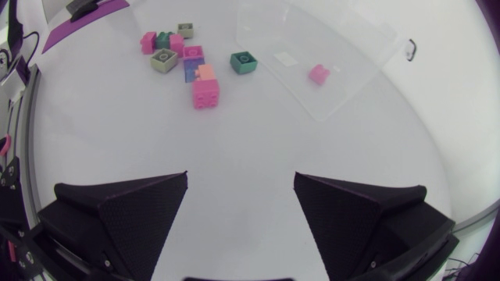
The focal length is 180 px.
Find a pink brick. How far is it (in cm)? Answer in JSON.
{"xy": [205, 87], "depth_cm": 20.5}
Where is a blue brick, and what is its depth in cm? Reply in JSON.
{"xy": [191, 63], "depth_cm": 24.0}
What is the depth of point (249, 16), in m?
0.299
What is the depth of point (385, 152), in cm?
25.9
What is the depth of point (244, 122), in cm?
22.6
